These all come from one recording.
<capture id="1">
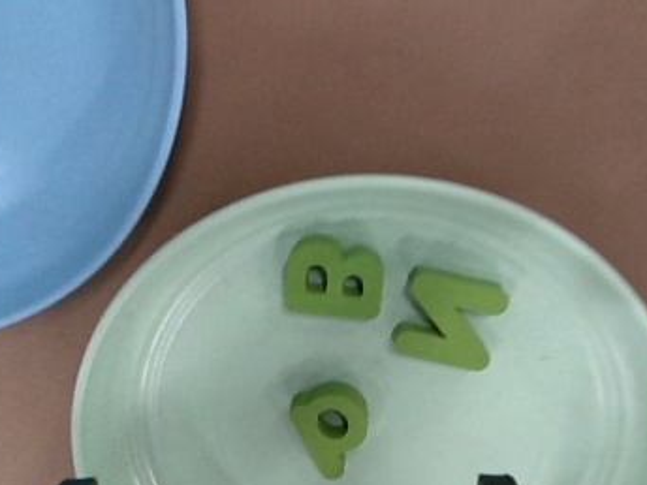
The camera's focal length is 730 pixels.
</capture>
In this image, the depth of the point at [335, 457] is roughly 253 mm.
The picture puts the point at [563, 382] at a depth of 245 mm.
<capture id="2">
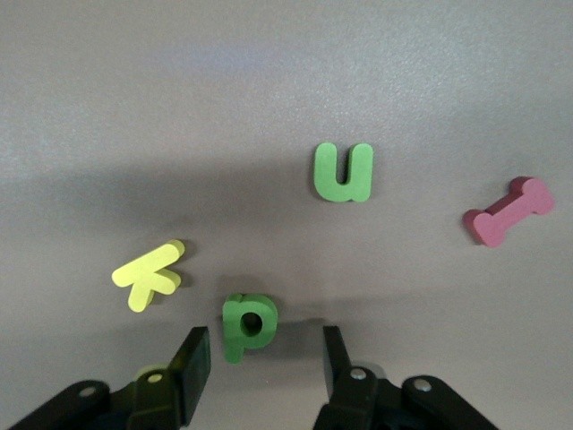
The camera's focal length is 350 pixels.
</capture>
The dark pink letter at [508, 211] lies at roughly 142 mm from the camera.
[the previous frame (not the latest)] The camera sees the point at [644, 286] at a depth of 237 mm.
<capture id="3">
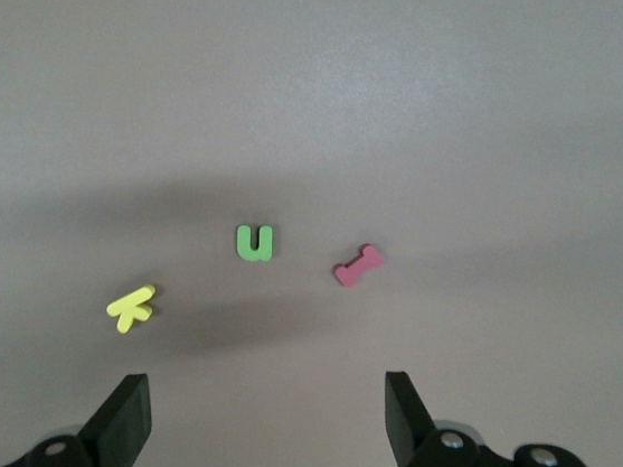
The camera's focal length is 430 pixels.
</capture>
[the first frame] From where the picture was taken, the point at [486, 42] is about 215 mm away.
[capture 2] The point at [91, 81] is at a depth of 143 mm.
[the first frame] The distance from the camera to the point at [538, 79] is 217 mm.
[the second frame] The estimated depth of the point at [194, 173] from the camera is 149 mm.
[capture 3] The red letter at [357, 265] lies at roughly 296 mm from the camera.
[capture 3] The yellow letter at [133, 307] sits 288 mm from the camera.
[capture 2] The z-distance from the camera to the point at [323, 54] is 138 mm.
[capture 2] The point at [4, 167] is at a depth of 151 mm.
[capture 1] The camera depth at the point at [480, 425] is 256 mm.
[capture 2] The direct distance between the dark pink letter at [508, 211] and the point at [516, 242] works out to 20 mm.
